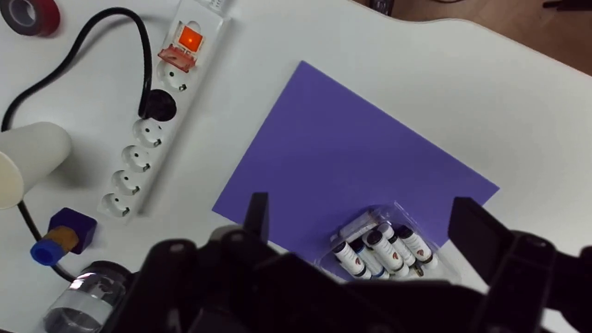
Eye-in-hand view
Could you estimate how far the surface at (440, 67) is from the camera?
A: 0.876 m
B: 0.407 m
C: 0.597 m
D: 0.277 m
B
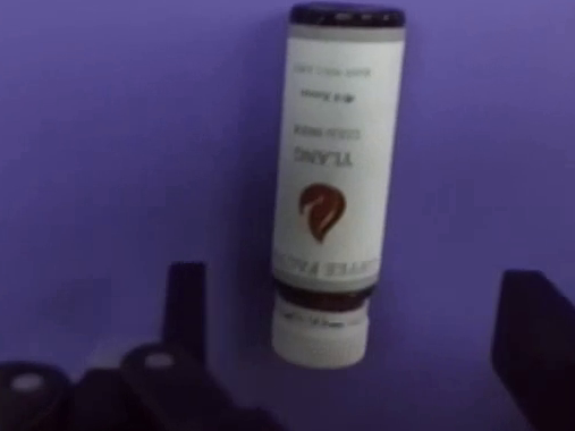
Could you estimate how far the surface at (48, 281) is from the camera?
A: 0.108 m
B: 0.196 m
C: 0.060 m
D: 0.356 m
B
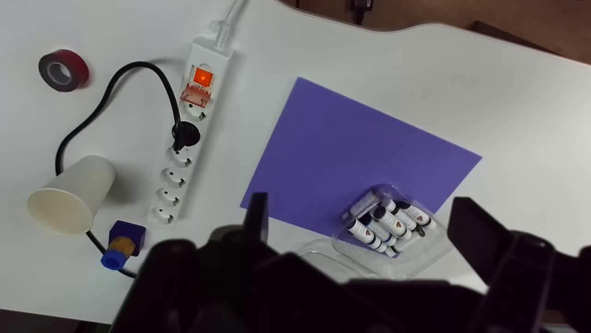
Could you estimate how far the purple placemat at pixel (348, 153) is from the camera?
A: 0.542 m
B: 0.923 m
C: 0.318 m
A
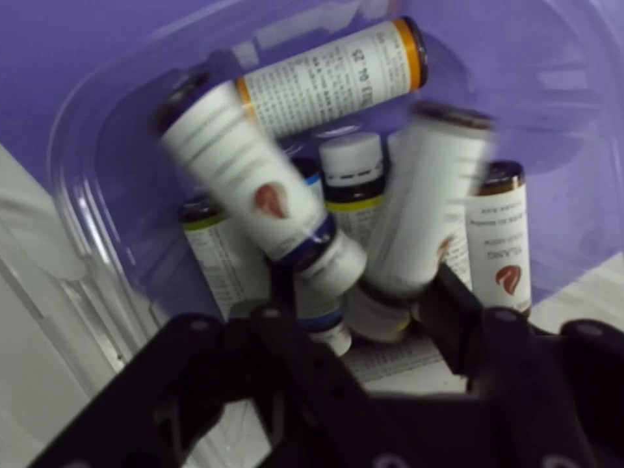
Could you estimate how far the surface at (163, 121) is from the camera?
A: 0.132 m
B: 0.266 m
A
